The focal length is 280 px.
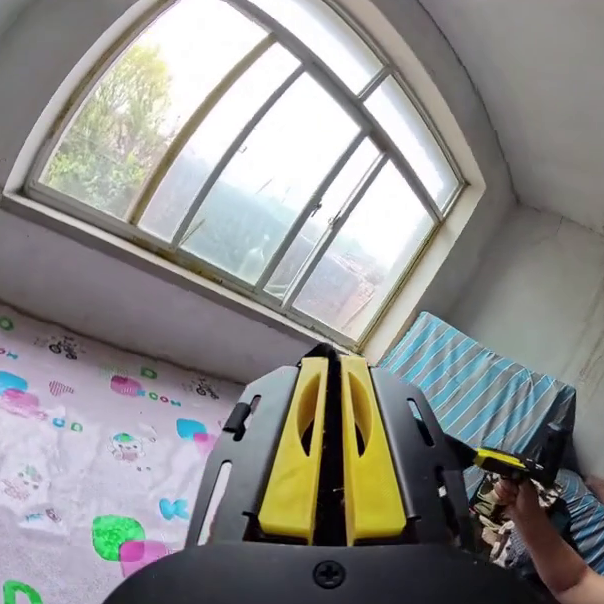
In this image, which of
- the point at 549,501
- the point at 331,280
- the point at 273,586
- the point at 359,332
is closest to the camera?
the point at 273,586

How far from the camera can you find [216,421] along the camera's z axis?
1.172 metres

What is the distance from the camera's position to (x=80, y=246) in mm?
1005

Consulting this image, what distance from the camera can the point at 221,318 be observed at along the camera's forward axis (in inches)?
58.00

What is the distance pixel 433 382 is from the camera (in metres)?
1.760

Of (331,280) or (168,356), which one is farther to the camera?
(331,280)

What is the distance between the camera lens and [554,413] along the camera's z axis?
1137 mm

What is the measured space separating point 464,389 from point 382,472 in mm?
1908

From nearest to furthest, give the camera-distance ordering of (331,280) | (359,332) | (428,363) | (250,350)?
(250,350), (428,363), (331,280), (359,332)

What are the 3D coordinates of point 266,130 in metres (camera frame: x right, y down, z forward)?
(-0.209, -0.988, 1.492)

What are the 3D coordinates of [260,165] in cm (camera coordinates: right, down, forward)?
(-24.0, -78.9, 155.4)

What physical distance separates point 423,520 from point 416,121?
258.0 centimetres

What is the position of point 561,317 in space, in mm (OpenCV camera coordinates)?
(2303, 7, 1877)

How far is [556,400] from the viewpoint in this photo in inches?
45.98

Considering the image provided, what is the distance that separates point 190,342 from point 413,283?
6.160 ft

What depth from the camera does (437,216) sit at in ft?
7.777

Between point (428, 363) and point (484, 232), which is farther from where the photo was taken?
point (484, 232)

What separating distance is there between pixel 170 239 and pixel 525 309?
2.867 m

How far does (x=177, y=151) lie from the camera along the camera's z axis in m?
1.289

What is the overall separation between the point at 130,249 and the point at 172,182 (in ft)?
1.435

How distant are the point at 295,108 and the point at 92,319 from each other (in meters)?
1.567

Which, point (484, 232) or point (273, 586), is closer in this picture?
point (273, 586)

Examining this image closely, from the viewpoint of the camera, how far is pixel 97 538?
394 mm
